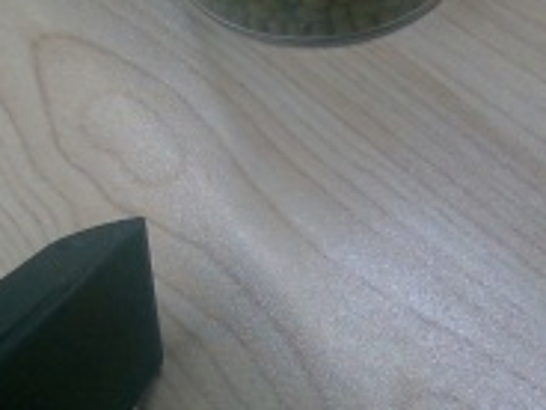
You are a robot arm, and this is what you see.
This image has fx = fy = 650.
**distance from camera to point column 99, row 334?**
The range from the camera to point column 99, row 334 is 73 mm.

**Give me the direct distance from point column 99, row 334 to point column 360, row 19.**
The vector from point column 99, row 334 to point column 360, row 19 has a length of 69 mm.

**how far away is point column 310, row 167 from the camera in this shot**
From the viewpoint of this photo, point column 310, row 167 is 105 mm away.

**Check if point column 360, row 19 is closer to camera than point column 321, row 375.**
No.

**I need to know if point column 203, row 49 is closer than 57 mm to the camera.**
No.

